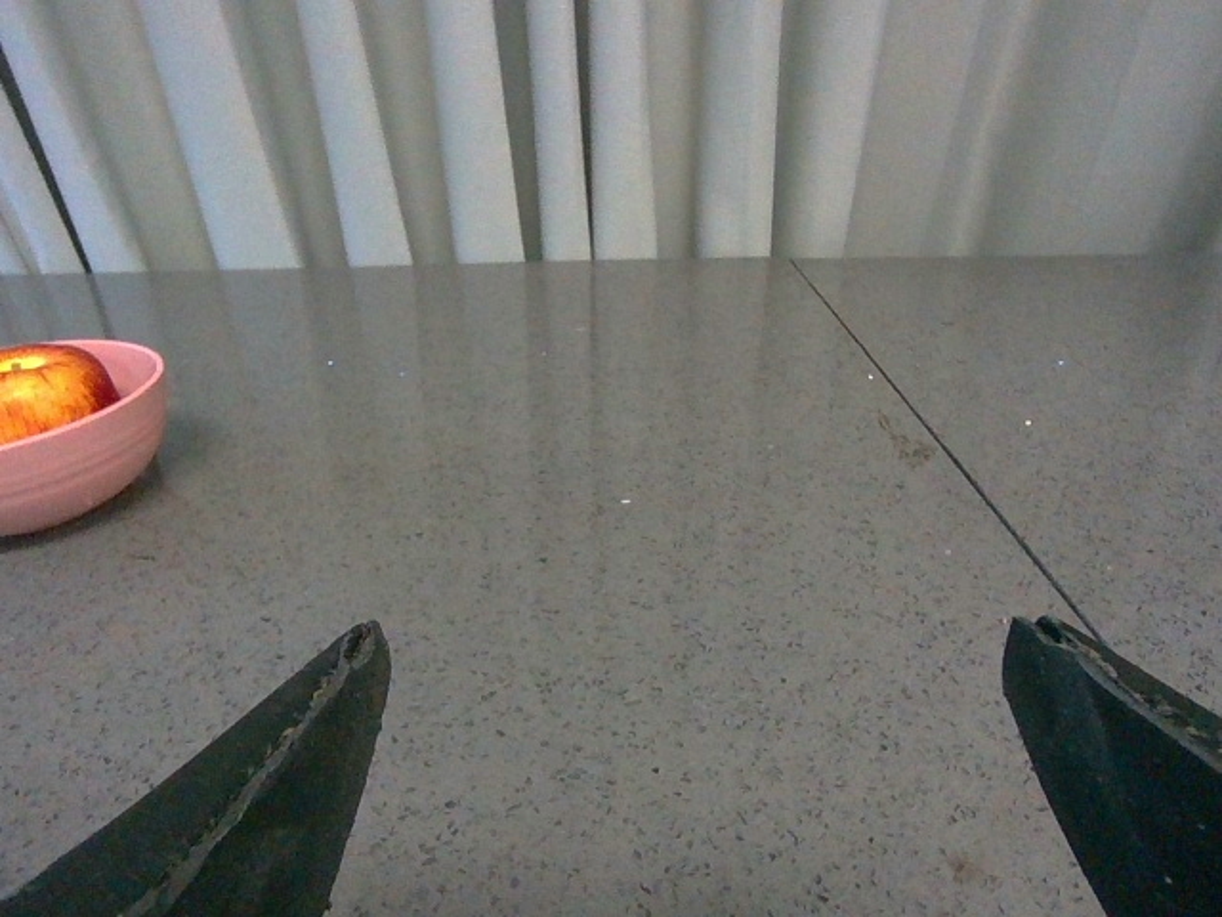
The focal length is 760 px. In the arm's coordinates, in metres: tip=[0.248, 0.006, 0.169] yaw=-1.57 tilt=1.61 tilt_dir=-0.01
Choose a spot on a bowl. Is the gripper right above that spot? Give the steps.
Bowl: pixel (67, 469)
Going straight down, the gripper lands: below the picture
Error right in the picture ≈ -0.237 m
Error up in the picture ≈ 0.199 m
Picture right, in the arm's axes = (cos(yaw), sin(yaw)) = (cos(-1.57), sin(-1.57)) = (0.001, -1.000)
Picture up, in the arm's axes = (-sin(yaw), cos(yaw)) = (1.000, 0.001)
Move = error right × picture right + error up × picture up = -0.237 × (0.001, -1.000) + 0.199 × (1.000, 0.001) = (0.199, 0.237) m
Target = tip + move = (0.248, 0.006) + (0.199, 0.237) = (0.447, 0.243) m
Distance to move = √(0.199² + 0.237²) = 0.309 m
Lined up (within 0.02 m)? 0.309 ≥ 0.02, so no
